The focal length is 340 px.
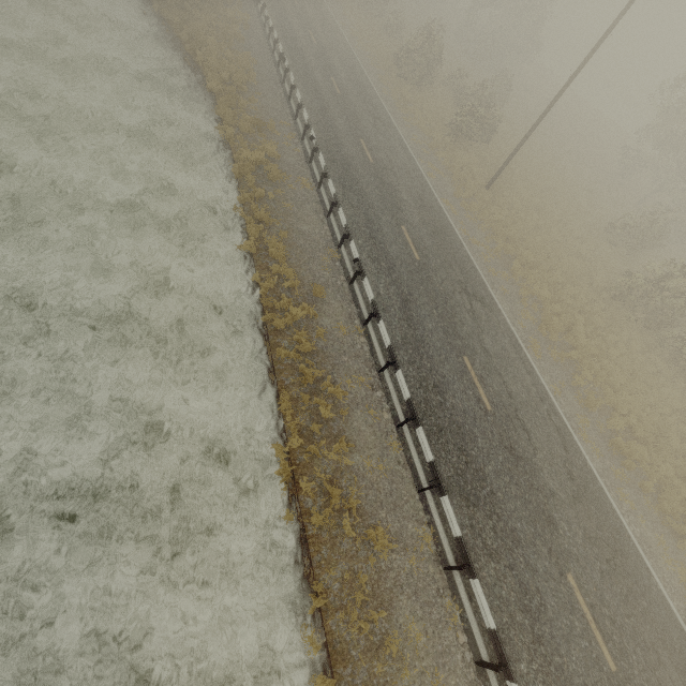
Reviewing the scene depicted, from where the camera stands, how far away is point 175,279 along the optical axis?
1216cm

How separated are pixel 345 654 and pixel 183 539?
4611 millimetres

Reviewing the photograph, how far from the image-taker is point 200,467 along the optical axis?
9320mm

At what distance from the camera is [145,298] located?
11.4 m

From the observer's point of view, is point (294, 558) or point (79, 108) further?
point (79, 108)

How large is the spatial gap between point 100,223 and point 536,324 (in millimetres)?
19047

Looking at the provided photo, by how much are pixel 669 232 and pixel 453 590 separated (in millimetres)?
29367

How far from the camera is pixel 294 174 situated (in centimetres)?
1681

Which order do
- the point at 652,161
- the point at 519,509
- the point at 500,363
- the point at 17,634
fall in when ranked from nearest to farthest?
1. the point at 17,634
2. the point at 519,509
3. the point at 500,363
4. the point at 652,161

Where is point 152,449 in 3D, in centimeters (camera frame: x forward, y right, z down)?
(917, -509, 285)

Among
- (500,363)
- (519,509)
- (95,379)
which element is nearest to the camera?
(95,379)

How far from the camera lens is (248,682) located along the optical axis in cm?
746

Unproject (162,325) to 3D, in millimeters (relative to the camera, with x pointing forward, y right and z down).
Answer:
(11109, -5850, -573)

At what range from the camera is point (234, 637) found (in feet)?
25.5

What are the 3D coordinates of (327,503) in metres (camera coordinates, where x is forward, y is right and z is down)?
(9.36, -0.42, 4.37)

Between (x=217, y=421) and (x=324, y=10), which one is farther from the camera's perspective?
(x=324, y=10)

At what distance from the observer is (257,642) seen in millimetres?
7836

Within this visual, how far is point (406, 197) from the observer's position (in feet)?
60.7

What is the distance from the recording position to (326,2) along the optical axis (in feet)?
108

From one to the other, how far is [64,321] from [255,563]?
8.82 metres

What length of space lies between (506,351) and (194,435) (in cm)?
1242

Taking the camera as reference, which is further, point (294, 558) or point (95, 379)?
point (95, 379)
